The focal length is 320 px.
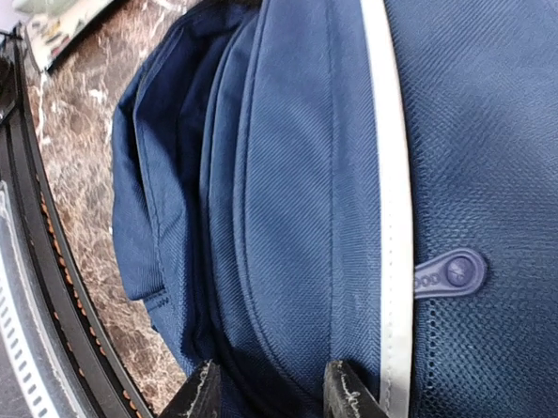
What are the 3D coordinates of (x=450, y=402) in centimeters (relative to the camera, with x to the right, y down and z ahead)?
(4.7, 5.3, 6.9)

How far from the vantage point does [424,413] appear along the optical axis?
72 millimetres

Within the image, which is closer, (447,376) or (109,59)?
(447,376)

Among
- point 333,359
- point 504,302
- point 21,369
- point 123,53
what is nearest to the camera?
point 504,302

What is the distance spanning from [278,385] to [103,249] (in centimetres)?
16.2

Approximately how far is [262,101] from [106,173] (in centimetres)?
15.8

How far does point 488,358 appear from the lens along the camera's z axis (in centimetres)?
6.7

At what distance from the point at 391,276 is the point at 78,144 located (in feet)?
0.862

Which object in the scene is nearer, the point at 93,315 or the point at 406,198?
the point at 406,198

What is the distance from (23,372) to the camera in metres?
0.186

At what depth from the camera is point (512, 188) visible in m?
0.076

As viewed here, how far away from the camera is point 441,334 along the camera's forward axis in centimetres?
7.4

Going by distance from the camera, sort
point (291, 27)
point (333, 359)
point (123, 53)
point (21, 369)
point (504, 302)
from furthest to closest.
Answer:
point (123, 53), point (21, 369), point (291, 27), point (333, 359), point (504, 302)

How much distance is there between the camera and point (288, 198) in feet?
0.354

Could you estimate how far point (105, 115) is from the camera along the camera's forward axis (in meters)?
0.235

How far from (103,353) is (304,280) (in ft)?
0.552

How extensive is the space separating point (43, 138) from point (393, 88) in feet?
1.026

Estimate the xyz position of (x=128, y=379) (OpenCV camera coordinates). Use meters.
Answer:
(-0.095, 0.108, 0.169)

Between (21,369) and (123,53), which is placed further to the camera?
(123,53)

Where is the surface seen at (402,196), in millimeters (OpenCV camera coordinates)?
(35, -4, 88)

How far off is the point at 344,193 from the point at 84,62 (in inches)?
12.53

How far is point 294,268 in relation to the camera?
3.96 inches

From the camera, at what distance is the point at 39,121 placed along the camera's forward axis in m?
0.264
